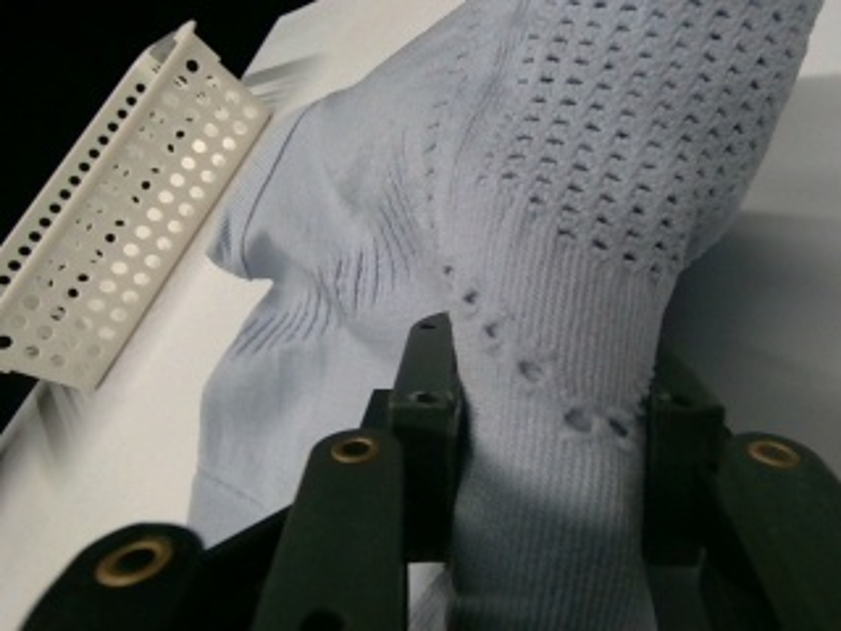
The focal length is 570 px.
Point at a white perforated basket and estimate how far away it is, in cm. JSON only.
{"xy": [48, 314], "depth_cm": 35.6}
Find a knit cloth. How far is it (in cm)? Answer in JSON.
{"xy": [503, 190], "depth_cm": 7.9}
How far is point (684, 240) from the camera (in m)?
0.08
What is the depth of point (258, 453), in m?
0.16
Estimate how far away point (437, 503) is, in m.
0.08
